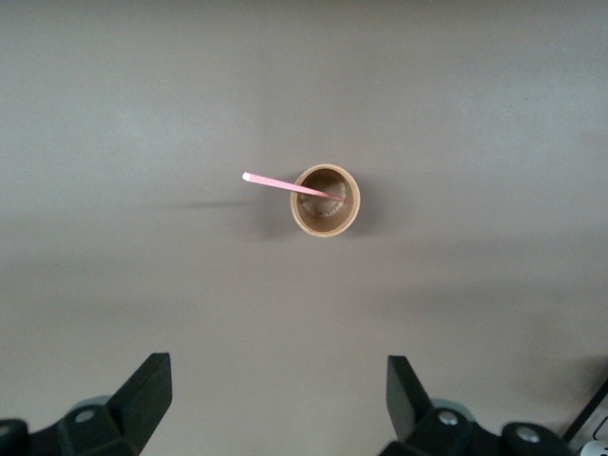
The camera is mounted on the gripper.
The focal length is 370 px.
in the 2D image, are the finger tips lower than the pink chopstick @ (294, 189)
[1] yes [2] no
1
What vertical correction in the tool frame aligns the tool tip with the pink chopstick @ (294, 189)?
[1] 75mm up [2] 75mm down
1
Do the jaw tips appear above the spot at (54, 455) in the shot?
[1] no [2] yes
2
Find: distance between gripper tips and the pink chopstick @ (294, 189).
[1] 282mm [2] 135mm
1
